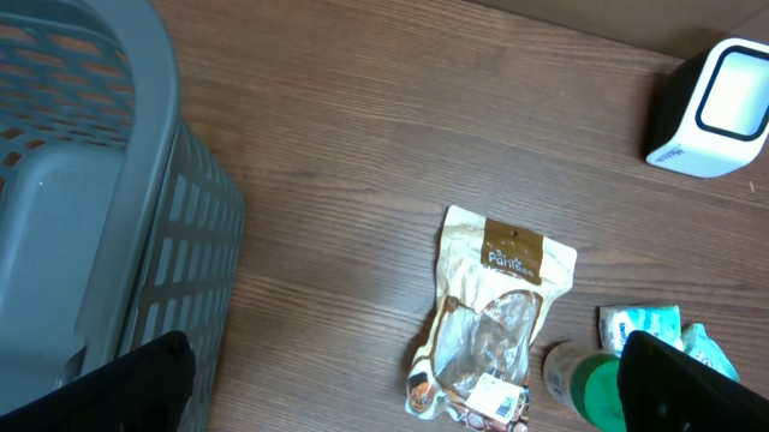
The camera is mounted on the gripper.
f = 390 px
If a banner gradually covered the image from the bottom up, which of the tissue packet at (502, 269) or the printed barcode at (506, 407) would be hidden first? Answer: The printed barcode
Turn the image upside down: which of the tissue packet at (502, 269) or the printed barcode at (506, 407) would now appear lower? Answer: The tissue packet
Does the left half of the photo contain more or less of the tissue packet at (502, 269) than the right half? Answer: Less
